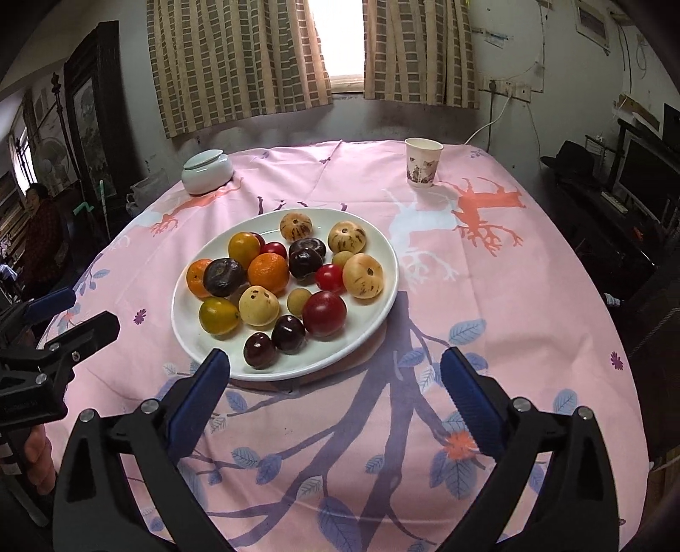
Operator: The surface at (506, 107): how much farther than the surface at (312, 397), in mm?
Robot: 594 mm.
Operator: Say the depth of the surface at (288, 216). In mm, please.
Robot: 331 mm.
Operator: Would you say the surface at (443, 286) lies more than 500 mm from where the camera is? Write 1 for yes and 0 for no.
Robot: 0
